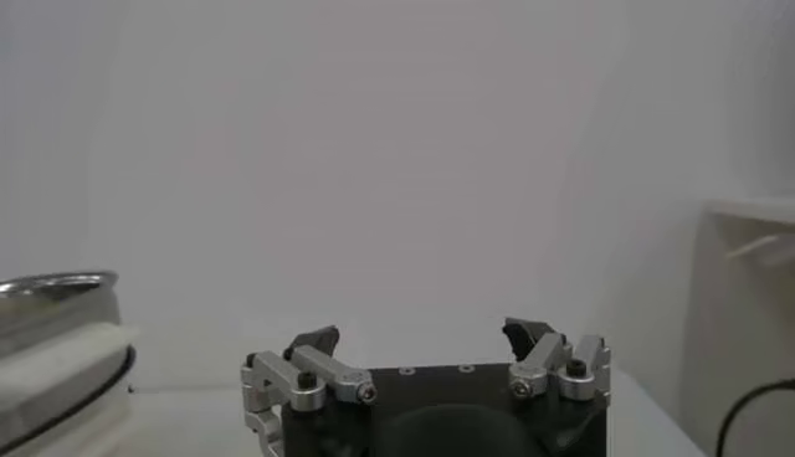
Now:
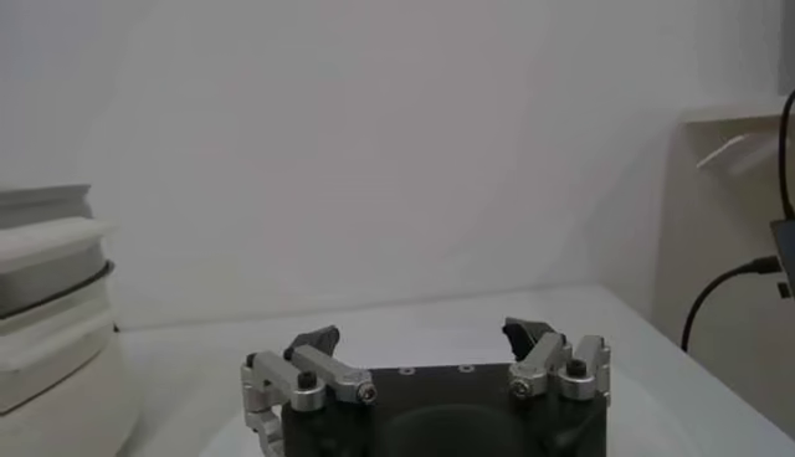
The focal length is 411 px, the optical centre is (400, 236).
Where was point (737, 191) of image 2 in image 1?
[771, 286]
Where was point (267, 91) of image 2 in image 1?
[295, 166]
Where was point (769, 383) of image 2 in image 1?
out of view
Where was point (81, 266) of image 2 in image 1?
[108, 366]
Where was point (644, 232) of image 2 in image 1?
[671, 318]
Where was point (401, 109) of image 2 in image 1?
[426, 188]
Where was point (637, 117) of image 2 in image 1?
[665, 203]
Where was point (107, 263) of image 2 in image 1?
[129, 350]
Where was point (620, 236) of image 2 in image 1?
[646, 320]
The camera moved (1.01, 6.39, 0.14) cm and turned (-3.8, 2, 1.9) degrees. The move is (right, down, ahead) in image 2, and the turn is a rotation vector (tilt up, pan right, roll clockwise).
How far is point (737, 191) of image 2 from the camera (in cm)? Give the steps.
Match in image 1: (771, 286)
Lens distortion: small
Without the rotation = (771, 286) rotated by (3.8, -2, -1.9) degrees = (745, 246)
Parallax in y = 246 - 191 = 55 px
Pixels from centre = 246 - 236 = 10 px
Depth = (focal length * move down - pixels from centre * move ahead) / parallax = (411 * 6.39 - 10 * 0.14) / 55 = (2626.29 - 1.4) / 55 = 2624.89 / 55 = 47.7 cm
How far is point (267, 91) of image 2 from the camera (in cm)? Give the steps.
Match in image 1: (295, 166)
Lens distortion: small
Without the rotation = (295, 166) rotated by (3.8, -2, -1.9) degrees = (275, 141)
Parallax in y = 141 - 91 = 50 px
Pixels from centre = 141 - 236 = -95 px
Depth = (focal length * move down - pixels from centre * move ahead) / parallax = (411 * 6.39 - (-95) * 0.14) / 50 = (2626.29 - (-13.3)) / 50 = 2639.59 / 50 = 52.8 cm
